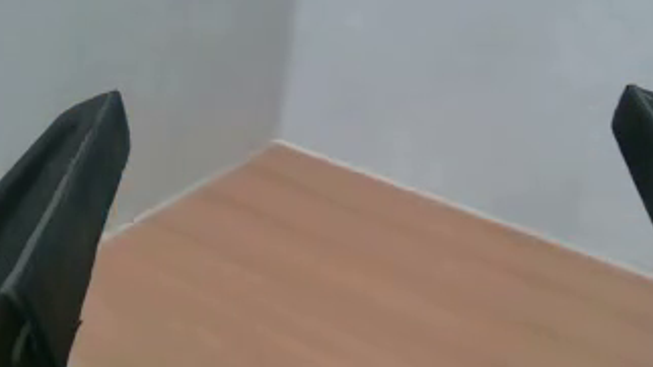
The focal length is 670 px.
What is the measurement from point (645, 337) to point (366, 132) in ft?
1.669

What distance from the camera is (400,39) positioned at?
1013mm

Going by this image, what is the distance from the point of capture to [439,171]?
1.059 metres

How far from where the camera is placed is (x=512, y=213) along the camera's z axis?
1.027m

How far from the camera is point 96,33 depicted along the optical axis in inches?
28.21

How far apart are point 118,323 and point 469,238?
0.521 metres

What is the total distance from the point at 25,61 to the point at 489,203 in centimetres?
69.9

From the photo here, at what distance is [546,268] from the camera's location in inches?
37.21

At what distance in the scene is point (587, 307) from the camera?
0.876 m

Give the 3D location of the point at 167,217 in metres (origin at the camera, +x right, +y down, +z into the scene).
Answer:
(-0.218, 0.045, 0.908)

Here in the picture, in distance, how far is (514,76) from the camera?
95.3cm

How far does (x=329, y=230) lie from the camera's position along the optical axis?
945 millimetres

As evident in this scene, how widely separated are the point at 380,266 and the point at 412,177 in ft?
0.804

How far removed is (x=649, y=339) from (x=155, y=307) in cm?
61.1

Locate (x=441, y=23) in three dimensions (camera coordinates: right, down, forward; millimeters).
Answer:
(173, -243, 974)

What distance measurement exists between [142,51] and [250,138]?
0.320 meters

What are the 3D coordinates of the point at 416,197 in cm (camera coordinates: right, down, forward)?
(14.8, 2.1, 107.5)

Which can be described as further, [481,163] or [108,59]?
[481,163]

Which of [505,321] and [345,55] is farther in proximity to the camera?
[345,55]

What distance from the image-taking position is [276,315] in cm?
76.3

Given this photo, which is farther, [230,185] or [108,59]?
[230,185]
